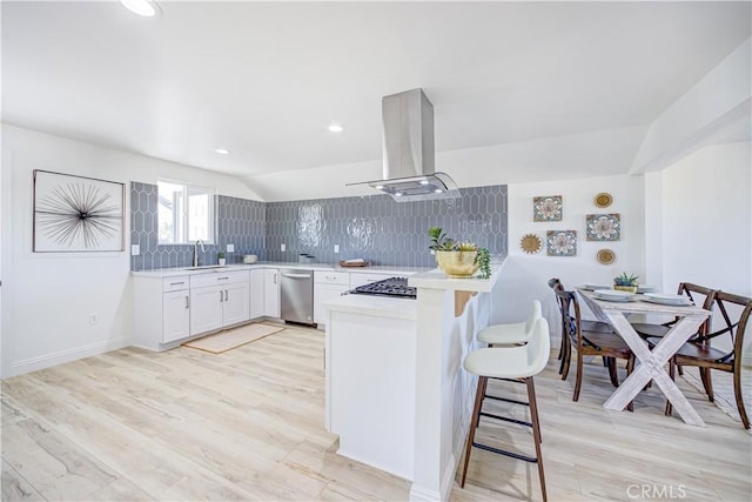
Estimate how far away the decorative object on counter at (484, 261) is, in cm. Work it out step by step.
Endpoints: (483, 247), (484, 278)
Real size ~ 16.0 cm
Size in pixels = sqrt((484 - 483)**2 + (278 - 247)**2) = 31 px
Focal length ~ 310 px
Distance from the camera = focal length * real size / size in pixels = 310 * 16.0 / 31 = 160.0 cm
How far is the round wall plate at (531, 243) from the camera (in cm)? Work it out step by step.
Endpoints: (519, 243), (542, 243)
Real size ~ 27.7 cm
Size in pixels = 542 - 519 = 23 px
Distance from the camera = focal length * real size / size in pixels = 310 * 27.7 / 23 = 373.3 cm
